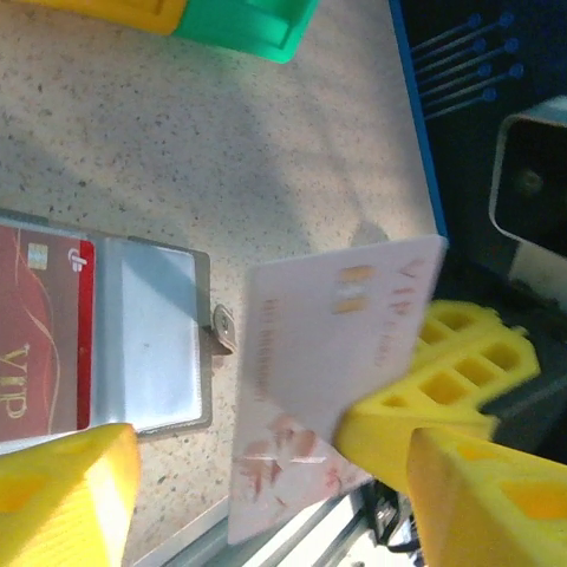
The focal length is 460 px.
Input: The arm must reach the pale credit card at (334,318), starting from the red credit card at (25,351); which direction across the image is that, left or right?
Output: right
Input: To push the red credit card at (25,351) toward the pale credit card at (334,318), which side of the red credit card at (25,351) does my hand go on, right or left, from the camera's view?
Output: left
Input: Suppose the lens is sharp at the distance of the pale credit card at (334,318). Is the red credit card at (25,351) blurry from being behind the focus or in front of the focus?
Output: behind the focus
